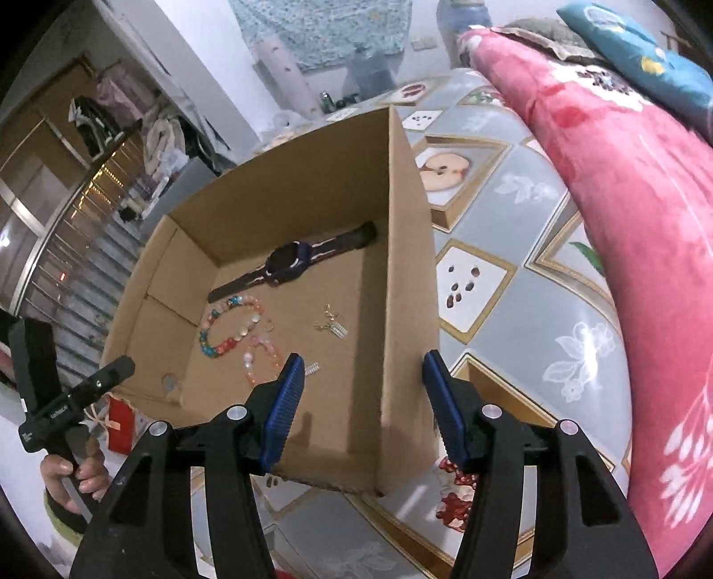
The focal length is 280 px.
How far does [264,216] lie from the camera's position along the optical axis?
267mm

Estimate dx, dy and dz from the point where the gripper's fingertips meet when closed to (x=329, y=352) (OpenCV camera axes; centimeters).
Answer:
(-3.0, 1.1, 8.3)

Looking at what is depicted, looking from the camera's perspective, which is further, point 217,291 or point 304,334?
point 217,291

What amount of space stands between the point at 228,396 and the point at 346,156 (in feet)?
0.797

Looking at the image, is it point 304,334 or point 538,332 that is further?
point 304,334

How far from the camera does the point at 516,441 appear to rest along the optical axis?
0.059m

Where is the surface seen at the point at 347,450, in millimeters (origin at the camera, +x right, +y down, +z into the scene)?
(-12, 109, 167)

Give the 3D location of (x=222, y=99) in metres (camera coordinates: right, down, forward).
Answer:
(-0.916, -1.243, 1.257)

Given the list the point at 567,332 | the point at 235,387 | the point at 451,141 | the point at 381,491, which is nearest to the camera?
the point at 381,491

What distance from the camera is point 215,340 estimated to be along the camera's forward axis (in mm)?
275

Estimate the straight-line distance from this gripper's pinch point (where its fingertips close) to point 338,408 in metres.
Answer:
0.077

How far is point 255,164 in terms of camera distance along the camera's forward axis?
21.4cm

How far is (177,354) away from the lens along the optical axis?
10.31 inches

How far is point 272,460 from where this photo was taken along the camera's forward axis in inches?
2.61

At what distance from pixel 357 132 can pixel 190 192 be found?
5.148 feet

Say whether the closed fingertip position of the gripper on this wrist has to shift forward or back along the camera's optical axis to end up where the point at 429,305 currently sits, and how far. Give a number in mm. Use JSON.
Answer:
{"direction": "forward", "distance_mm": 31}

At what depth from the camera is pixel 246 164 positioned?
0.215m

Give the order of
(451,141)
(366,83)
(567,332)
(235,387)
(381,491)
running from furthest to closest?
(366,83) → (451,141) → (235,387) → (567,332) → (381,491)

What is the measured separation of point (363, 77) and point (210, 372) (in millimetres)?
2050

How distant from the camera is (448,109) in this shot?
0.313 m

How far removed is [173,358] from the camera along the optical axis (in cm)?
25.5

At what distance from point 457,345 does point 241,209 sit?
0.244 m

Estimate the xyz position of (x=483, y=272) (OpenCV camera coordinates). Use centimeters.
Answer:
(8.7, -1.5, 18.8)

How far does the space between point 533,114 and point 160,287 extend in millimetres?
509

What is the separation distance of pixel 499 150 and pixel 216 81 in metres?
1.818

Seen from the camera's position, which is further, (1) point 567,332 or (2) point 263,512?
(2) point 263,512

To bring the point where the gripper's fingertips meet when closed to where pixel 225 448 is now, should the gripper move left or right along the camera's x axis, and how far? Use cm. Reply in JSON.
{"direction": "left", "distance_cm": 3.8}
